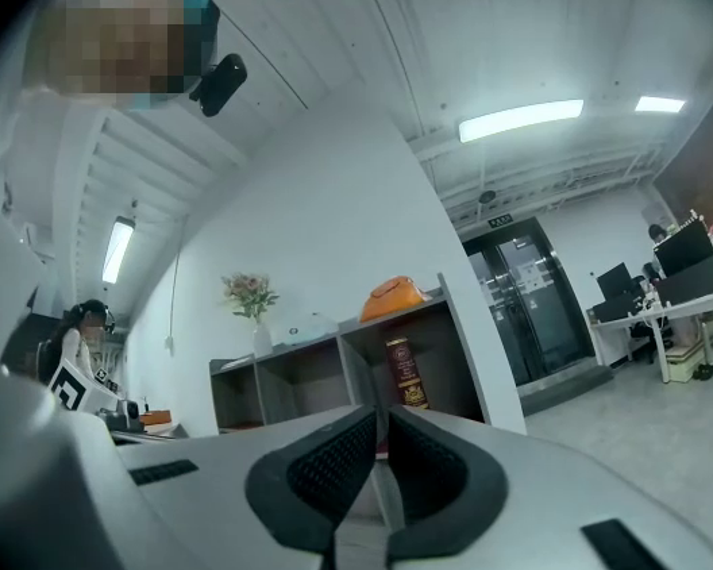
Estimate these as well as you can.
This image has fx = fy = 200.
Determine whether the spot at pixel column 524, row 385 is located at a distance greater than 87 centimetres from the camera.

Yes.

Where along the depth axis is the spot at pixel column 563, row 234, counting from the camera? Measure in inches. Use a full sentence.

Along the camera's viewing axis, the spot at pixel column 563, row 234 is 92.7 inches out.

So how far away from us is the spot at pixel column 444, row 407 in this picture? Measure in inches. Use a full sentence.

The spot at pixel column 444, row 407 is at a depth of 16.4 inches.

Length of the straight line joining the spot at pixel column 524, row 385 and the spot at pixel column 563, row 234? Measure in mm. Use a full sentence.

The direct distance between the spot at pixel column 524, row 385 and the spot at pixel column 563, row 234 works out to 2570 millimetres.

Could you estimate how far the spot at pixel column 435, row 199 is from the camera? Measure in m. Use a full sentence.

Along the camera's viewing axis, the spot at pixel column 435, row 199 is 0.594 metres out.

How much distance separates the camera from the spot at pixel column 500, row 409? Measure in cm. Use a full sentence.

The depth of the spot at pixel column 500, row 409 is 35.3 centimetres.

